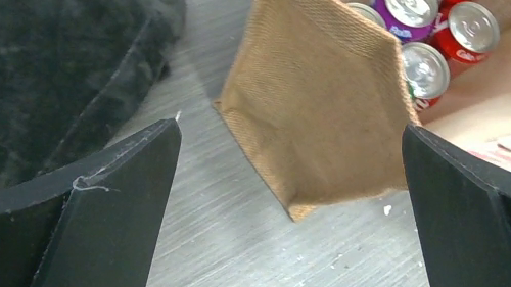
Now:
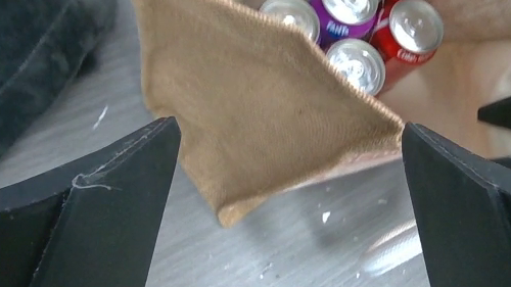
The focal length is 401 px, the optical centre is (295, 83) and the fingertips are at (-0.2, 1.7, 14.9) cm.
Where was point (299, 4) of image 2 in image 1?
[364, 8]
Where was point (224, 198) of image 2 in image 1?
[294, 194]
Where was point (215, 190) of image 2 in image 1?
[285, 187]
